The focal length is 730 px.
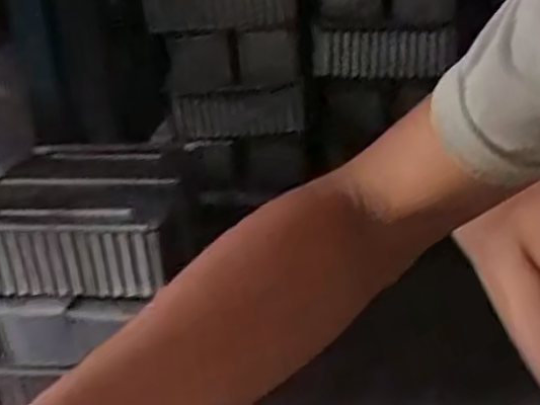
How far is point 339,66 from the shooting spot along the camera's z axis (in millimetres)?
1029

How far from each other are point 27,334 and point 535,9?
2.048 feet

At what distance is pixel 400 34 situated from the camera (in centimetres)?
98.4

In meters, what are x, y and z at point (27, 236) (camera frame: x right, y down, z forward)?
(-0.231, 0.032, 0.703)

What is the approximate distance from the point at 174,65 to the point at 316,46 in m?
0.245

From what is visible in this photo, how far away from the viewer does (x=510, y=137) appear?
0.312m

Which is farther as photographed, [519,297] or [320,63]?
[320,63]

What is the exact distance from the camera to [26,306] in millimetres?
745

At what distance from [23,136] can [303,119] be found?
1.483 ft

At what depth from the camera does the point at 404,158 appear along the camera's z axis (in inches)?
14.14

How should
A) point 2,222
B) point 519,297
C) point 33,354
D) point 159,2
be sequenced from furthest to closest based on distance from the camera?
point 159,2 → point 33,354 → point 2,222 → point 519,297

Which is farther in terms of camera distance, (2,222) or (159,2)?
(159,2)

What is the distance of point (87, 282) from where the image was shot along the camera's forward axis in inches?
28.80

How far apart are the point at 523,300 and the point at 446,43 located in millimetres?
568

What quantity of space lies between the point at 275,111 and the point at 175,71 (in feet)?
0.607

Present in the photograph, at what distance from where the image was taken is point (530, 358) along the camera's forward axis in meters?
0.566

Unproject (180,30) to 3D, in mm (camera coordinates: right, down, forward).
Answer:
(-129, -249, 1058)

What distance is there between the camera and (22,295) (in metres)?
0.753

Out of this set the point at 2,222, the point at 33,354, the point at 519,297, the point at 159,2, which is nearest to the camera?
the point at 519,297

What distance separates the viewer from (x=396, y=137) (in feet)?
1.209

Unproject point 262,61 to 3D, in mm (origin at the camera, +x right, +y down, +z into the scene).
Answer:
(-10, -201, 1034)

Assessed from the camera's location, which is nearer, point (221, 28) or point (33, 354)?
point (33, 354)

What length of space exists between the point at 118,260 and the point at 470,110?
46.4cm
